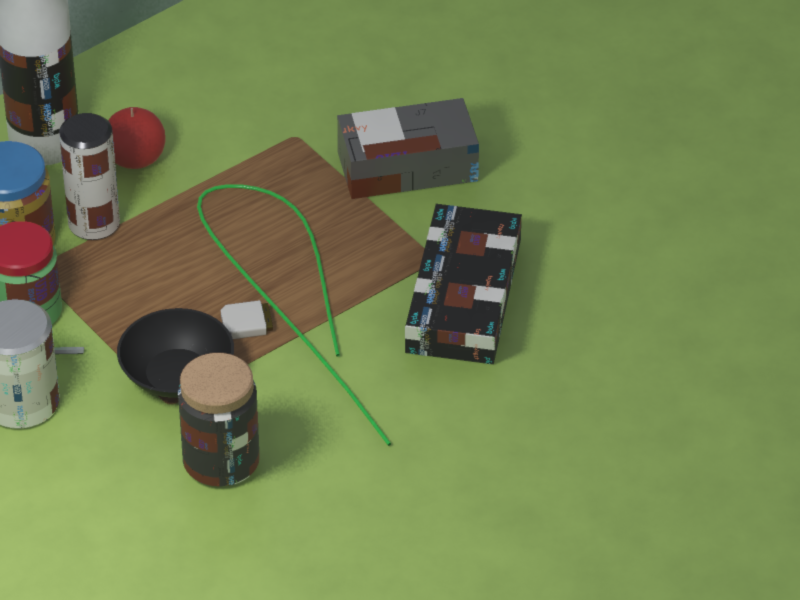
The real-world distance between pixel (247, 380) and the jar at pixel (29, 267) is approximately twenty-eight centimetres.
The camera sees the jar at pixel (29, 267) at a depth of three hundred four centimetres.
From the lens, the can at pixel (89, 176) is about three hundred thirteen centimetres away.
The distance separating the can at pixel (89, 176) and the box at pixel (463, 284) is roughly thirty-nine centimetres.
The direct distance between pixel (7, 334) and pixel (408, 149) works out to fifty centimetres.
